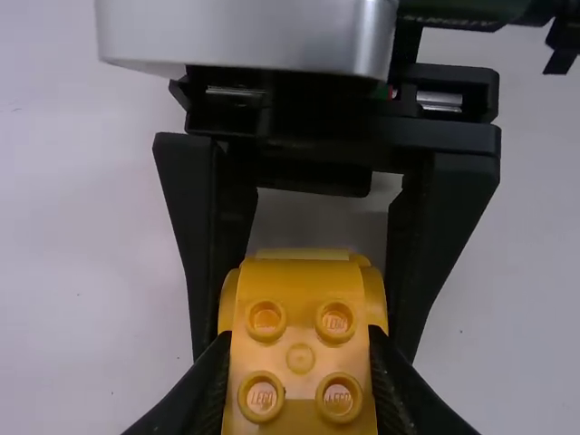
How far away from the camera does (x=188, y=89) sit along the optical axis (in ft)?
0.33

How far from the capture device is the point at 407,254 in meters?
0.10

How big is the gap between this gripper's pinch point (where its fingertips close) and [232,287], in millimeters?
25

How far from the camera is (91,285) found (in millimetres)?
150

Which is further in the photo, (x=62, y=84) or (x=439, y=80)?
(x=62, y=84)

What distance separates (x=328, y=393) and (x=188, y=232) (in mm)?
66

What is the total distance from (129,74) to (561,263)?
0.854 feet

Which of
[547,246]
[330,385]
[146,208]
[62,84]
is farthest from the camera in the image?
[62,84]

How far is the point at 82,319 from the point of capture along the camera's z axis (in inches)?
5.61

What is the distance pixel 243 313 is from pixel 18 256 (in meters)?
0.14

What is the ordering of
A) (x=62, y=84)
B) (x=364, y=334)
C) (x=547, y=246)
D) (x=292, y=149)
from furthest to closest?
(x=62, y=84), (x=547, y=246), (x=292, y=149), (x=364, y=334)

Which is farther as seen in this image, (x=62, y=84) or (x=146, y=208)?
(x=62, y=84)

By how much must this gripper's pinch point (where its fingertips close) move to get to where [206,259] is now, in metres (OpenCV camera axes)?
(-0.029, -0.023, 0.014)

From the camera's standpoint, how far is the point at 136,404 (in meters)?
0.12

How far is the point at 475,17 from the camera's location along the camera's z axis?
74 millimetres

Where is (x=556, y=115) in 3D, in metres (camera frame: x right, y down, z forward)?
(0.141, -0.057, 0.191)

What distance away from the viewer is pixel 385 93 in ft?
0.32

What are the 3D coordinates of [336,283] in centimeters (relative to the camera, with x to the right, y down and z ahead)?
(1.0, 1.6, 9.2)

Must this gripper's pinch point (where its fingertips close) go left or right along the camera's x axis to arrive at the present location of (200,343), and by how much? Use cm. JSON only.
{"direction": "left", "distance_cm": 3.2}

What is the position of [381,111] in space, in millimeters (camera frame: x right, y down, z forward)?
(23, -30, 96)

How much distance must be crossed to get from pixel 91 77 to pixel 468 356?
264mm

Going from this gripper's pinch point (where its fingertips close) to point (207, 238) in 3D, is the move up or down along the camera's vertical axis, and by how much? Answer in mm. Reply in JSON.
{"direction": "up", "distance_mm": 29}

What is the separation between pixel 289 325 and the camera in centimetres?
8.6

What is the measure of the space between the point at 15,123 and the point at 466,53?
0.921 ft

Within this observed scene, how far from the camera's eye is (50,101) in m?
0.22

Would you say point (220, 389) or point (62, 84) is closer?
point (220, 389)

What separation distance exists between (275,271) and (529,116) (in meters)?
0.18
